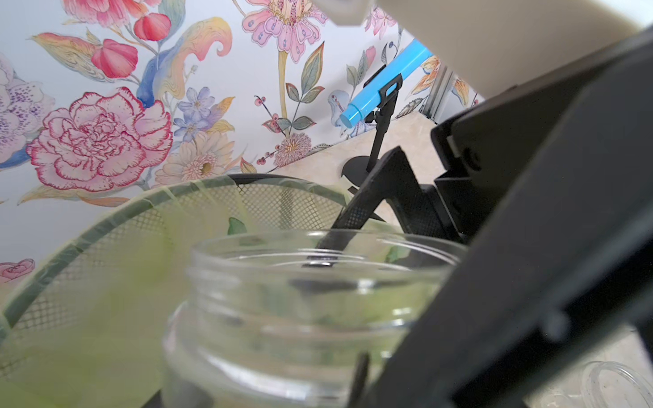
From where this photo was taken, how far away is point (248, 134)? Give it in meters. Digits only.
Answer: 0.524
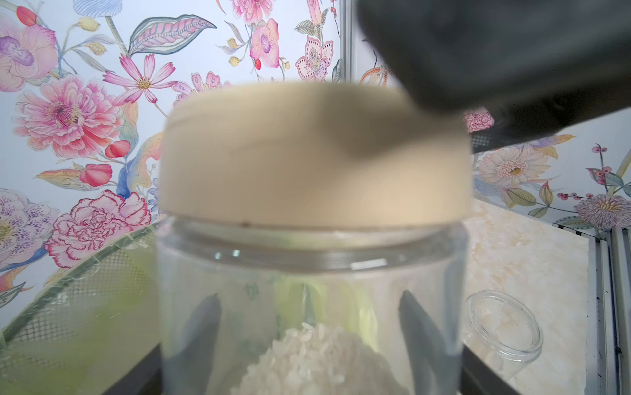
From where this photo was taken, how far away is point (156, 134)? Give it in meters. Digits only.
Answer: 0.434
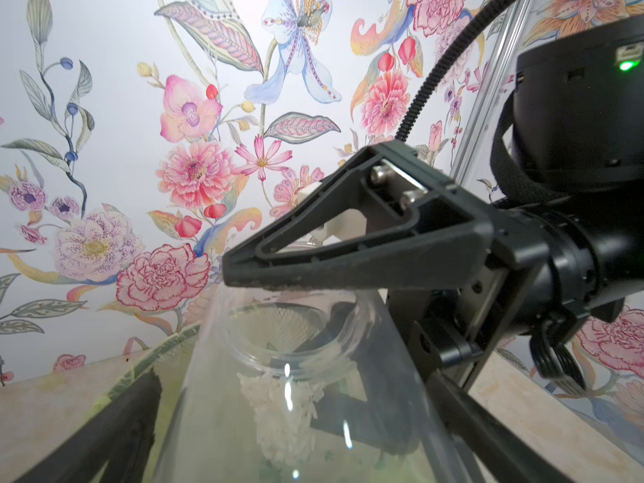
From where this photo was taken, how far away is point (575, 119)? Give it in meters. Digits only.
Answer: 0.118
